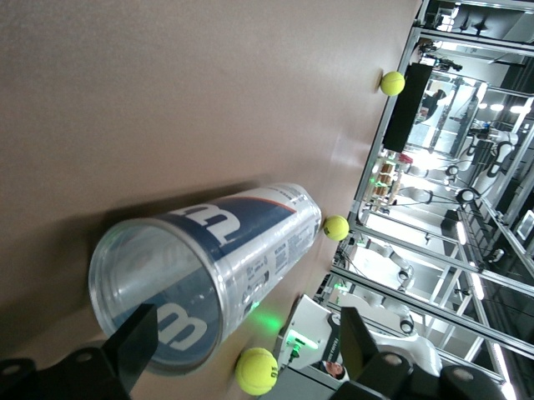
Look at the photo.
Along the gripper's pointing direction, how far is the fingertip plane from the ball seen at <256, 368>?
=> 0.298m
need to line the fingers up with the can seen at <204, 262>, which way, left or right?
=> left
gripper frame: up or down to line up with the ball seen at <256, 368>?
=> down
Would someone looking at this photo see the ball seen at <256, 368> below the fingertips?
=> yes
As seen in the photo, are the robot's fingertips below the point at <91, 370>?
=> no
